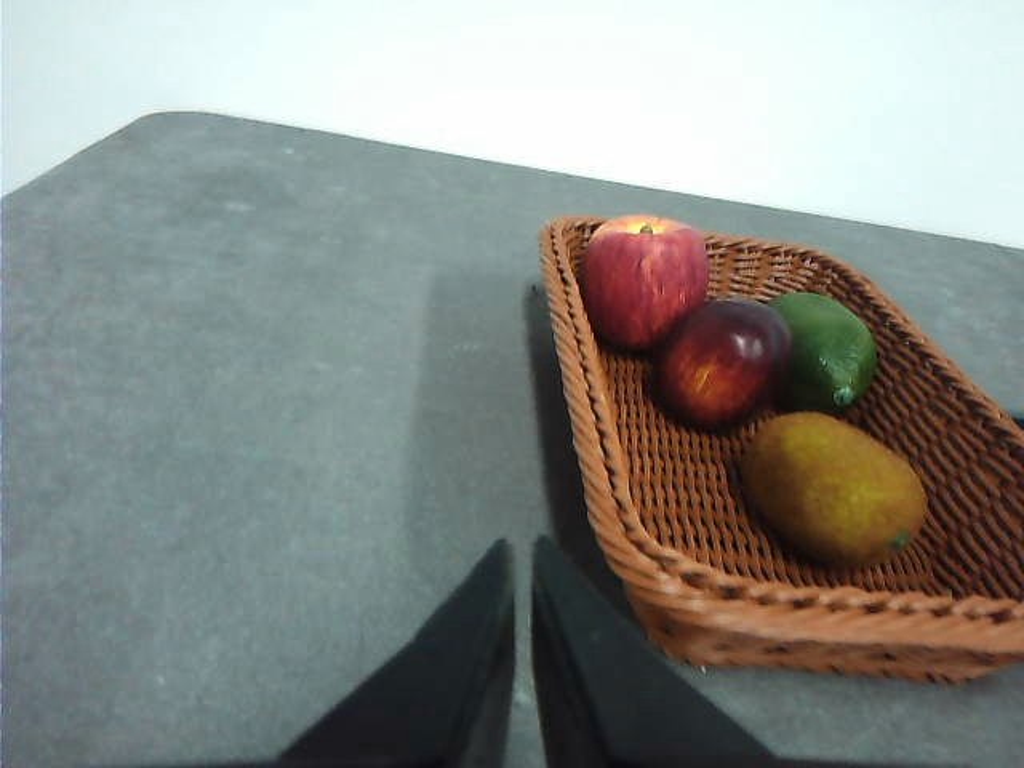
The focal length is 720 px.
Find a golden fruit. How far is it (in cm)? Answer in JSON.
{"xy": [831, 485], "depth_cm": 26.4}
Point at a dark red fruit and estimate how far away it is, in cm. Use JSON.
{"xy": [720, 360], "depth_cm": 33.0}
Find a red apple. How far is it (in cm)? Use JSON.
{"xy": [644, 280], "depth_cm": 37.1}
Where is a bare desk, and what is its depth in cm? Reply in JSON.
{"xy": [242, 402], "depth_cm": 32.9}
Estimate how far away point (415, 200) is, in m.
0.58
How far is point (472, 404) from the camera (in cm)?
35.9
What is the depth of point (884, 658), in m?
0.25
